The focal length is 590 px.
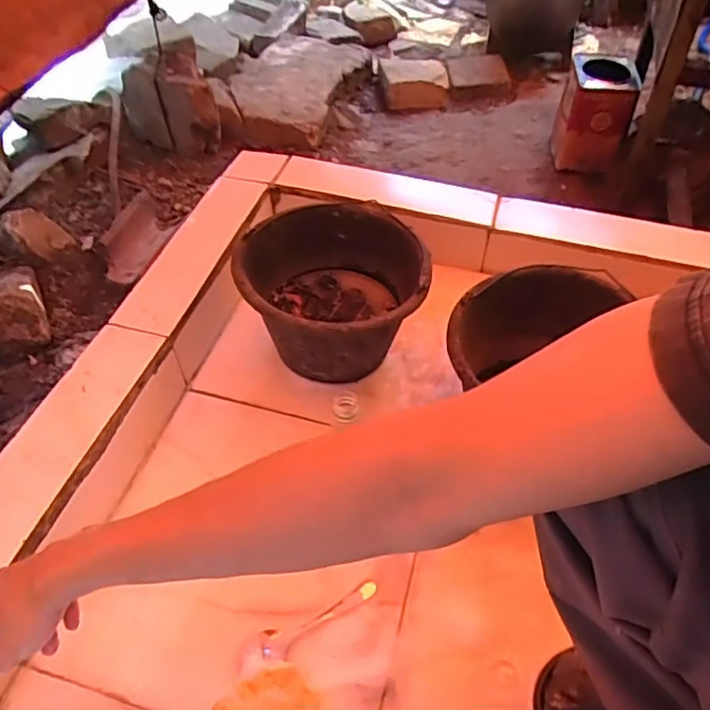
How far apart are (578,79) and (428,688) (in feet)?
5.058

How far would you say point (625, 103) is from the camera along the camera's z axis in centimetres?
149.7

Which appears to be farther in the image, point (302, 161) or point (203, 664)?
point (302, 161)

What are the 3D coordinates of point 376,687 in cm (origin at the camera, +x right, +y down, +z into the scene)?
(2.3, 36.0, 63.8)

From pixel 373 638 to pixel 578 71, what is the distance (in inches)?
59.69

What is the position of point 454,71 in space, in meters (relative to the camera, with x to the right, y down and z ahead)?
(0.360, -1.028, 2.144)

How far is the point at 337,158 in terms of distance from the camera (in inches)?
65.71

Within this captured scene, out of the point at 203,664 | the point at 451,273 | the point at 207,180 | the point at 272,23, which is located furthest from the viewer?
the point at 272,23

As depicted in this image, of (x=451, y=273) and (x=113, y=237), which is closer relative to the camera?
(x=451, y=273)

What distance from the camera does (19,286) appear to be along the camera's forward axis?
110.2 centimetres

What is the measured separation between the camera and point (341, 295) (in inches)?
37.03

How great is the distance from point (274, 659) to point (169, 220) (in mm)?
1041

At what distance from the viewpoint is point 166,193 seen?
1.450m

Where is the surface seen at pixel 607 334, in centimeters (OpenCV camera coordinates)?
(10.8, -0.9, 25.3)

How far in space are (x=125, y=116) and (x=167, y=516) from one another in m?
1.596

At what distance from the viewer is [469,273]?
1.081m

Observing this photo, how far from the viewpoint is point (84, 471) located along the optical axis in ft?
2.266

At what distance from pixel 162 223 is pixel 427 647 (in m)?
1.093

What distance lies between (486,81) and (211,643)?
2031 mm

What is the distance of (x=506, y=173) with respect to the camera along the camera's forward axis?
161.6 cm

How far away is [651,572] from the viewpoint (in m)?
0.289

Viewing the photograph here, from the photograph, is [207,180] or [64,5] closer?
[64,5]

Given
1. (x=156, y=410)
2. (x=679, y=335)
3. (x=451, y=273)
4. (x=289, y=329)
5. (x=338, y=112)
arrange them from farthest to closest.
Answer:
1. (x=338, y=112)
2. (x=451, y=273)
3. (x=156, y=410)
4. (x=289, y=329)
5. (x=679, y=335)
